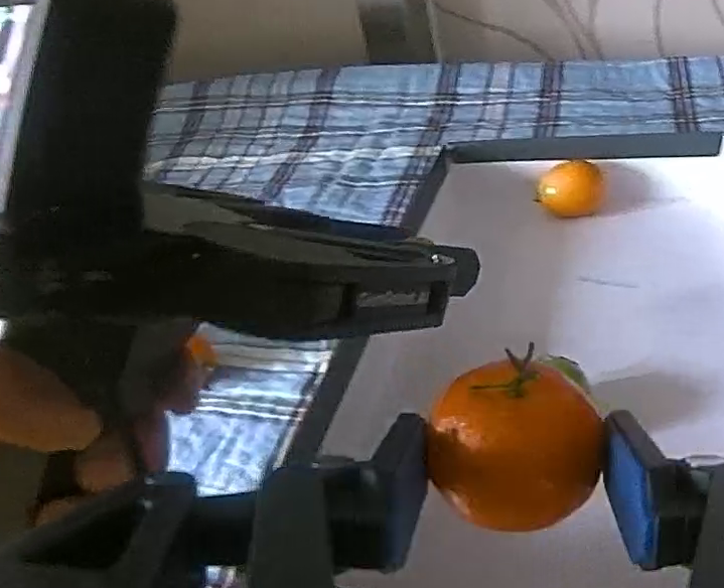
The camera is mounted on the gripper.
Seen from the camera, which is farther off, the spot at (610,361) or the spot at (605,426)? The spot at (610,361) is further away.
Find how much deeper the spot at (557,581) is than the spot at (330,249) in this image. (in cm) The spot at (557,581) sits 4.0cm further back.
camera to the spot at (624,463) distance pls
(in cm) About 11.3cm from the camera.
Tell me which of the spot at (616,474) and the spot at (681,431) sits nearer to the lens. The nearer one is the spot at (616,474).
